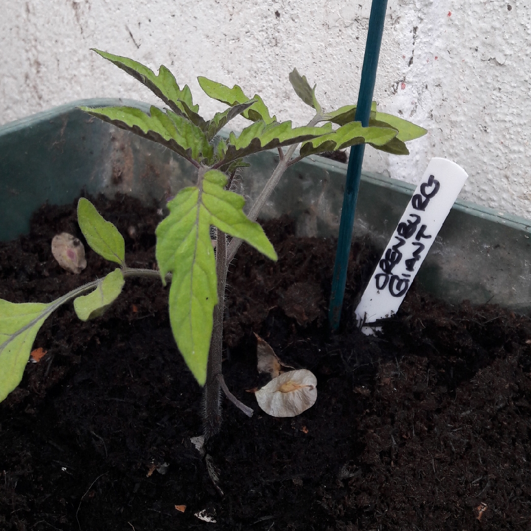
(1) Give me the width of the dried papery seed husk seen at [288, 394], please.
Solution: ~0.6in
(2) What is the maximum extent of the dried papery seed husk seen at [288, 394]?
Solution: ~0.8in
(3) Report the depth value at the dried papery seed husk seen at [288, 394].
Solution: ~9.4in
